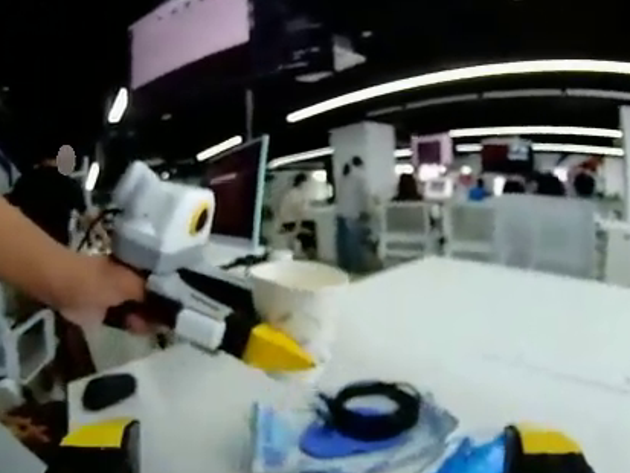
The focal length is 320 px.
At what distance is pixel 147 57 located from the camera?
716mm

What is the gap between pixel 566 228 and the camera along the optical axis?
3.124 ft

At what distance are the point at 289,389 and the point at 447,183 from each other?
3371mm

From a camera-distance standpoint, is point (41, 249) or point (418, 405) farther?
point (418, 405)

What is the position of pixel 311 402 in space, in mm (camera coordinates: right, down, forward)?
(-4, 207, 370)

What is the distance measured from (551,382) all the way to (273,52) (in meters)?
0.77

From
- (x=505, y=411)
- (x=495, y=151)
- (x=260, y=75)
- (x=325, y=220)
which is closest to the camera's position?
(x=505, y=411)

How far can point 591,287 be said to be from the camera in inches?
25.61

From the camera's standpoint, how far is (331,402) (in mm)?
330

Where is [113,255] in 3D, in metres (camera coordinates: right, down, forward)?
(-0.159, 0.010, 0.221)

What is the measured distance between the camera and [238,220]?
0.72 m

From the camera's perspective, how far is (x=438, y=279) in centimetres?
86.2

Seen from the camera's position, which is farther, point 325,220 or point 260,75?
point 325,220

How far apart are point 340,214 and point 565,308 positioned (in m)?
3.35

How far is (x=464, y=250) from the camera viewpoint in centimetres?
236.5

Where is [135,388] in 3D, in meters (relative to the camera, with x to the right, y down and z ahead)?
(-0.277, 0.220, 0.396)

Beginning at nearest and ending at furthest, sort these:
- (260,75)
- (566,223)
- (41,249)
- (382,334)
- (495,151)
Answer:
(41,249), (382,334), (260,75), (566,223), (495,151)

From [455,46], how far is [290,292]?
159.12 inches

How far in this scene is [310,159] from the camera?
5911 mm

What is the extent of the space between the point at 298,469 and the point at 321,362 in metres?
0.14

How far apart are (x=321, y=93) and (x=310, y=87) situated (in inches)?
10.45

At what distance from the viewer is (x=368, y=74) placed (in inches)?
167.57
